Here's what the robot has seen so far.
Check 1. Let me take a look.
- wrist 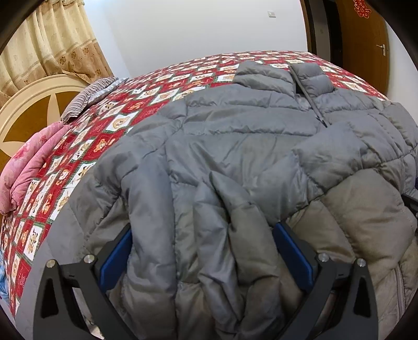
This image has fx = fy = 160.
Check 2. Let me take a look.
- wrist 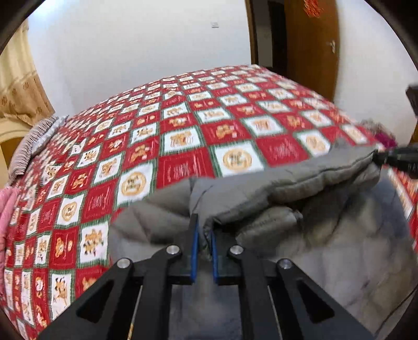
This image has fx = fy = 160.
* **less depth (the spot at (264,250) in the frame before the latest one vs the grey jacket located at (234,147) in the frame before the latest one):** the spot at (264,250) in the frame before the latest one
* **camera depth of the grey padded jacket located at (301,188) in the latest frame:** 12.1 cm
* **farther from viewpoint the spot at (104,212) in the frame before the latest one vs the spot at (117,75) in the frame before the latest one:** the spot at (117,75) in the frame before the latest one
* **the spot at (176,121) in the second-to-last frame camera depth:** 18.6 cm
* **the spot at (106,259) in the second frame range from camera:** 18.9 cm
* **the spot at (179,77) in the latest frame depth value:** 83.6 cm
